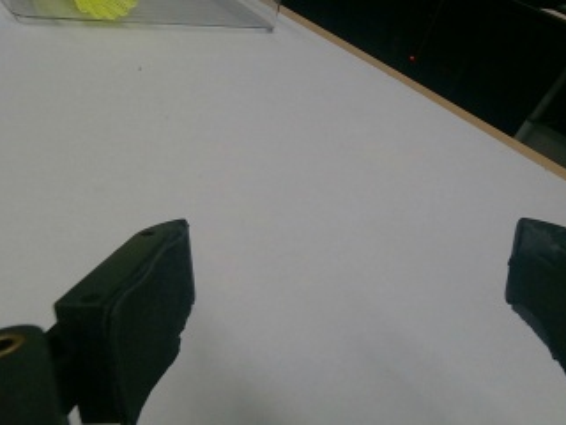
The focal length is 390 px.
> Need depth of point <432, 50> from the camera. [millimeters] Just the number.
1711
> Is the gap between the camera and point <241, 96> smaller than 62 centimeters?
Yes
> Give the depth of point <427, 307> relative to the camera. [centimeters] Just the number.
18.2
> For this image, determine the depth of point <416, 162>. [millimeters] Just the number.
296
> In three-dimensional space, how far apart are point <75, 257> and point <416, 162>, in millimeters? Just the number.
240
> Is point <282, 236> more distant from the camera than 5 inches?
Yes
